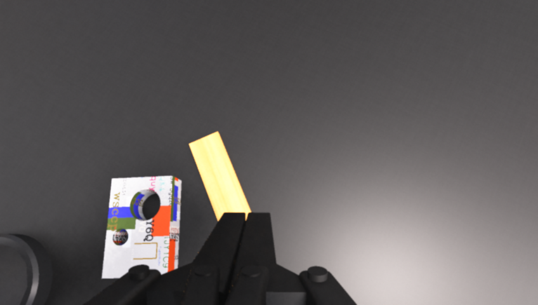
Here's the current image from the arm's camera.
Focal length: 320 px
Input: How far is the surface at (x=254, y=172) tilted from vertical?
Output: Approximately 90 deg
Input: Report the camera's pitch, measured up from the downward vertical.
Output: Approximately 16 deg
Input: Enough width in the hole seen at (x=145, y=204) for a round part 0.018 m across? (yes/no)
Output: Yes
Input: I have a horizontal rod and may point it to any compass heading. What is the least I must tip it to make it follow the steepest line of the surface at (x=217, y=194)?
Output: Approximately 0 deg
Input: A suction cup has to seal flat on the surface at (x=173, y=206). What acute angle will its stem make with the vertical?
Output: Approximately 89 deg
